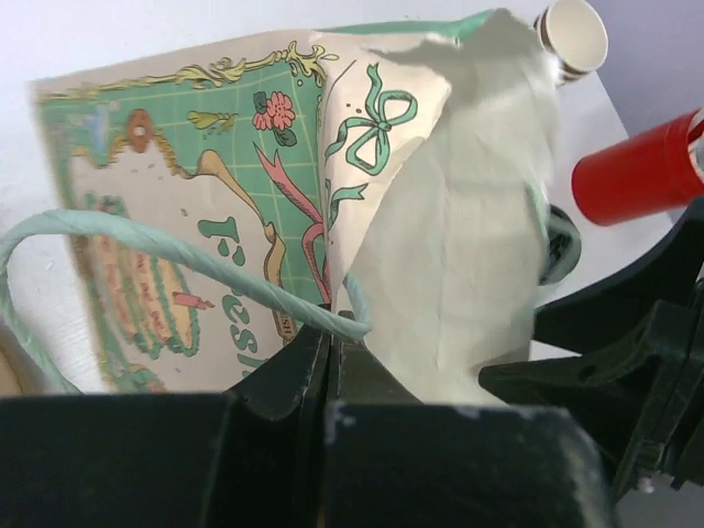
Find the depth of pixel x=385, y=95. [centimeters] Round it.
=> 11
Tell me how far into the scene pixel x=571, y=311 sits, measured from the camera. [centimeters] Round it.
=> 24
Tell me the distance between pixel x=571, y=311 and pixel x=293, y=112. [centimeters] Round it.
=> 18
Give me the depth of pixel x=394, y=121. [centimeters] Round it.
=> 11
